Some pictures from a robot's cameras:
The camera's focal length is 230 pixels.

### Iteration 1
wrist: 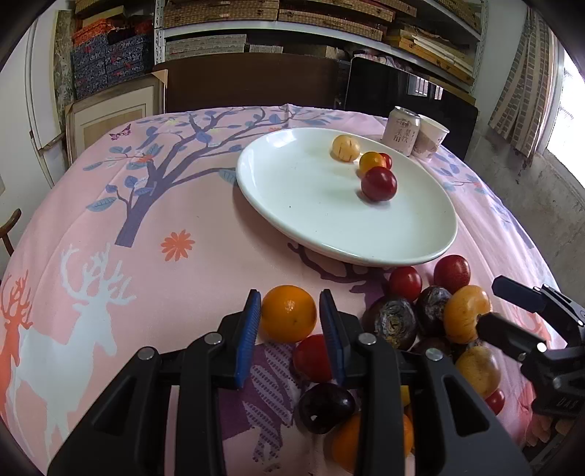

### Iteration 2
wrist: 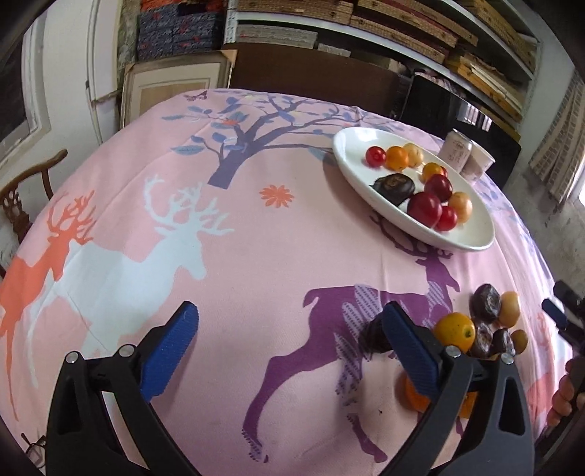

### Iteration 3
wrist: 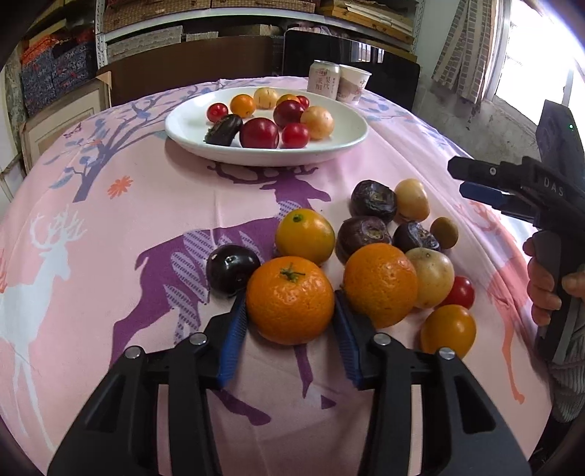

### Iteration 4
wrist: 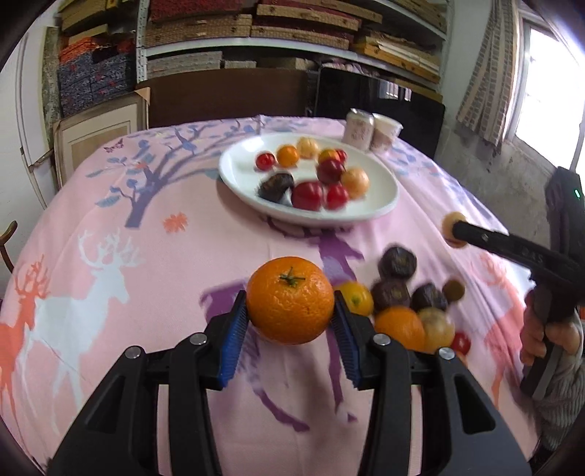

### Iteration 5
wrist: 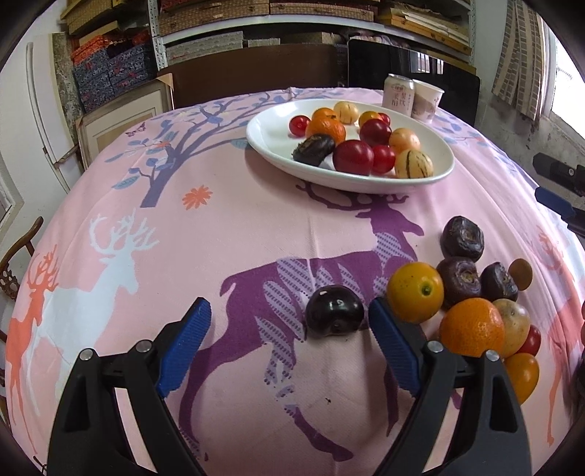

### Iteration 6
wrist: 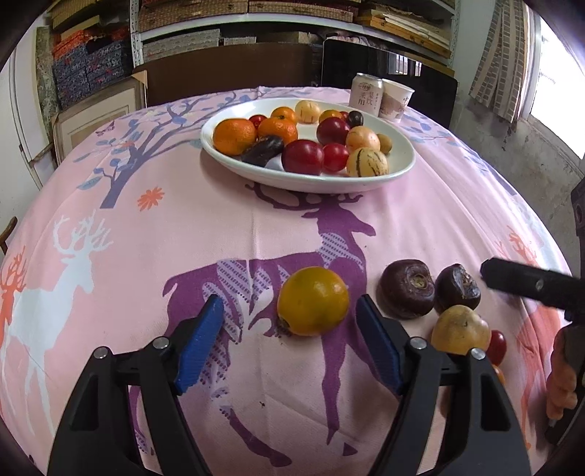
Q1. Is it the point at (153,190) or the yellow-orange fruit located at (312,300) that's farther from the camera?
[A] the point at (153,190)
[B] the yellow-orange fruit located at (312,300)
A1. [A] the point at (153,190)

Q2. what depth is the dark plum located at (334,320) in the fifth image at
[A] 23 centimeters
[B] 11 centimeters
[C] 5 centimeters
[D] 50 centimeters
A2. [B] 11 centimeters

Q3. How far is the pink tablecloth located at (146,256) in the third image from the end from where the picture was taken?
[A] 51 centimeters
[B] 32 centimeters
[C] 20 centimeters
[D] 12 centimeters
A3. [C] 20 centimeters

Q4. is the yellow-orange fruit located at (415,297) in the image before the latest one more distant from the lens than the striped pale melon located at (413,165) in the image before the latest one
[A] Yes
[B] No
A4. [B] No

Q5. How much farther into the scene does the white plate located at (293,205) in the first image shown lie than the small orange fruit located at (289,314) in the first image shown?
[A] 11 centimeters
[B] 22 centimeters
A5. [A] 11 centimeters

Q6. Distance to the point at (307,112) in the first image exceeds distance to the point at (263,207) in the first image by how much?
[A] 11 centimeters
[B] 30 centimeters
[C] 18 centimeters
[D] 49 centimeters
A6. [B] 30 centimeters

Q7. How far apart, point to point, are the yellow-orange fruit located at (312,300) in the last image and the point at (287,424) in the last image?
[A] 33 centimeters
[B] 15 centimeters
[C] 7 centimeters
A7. [C] 7 centimeters

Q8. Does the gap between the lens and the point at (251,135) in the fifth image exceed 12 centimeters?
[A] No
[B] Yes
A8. [B] Yes

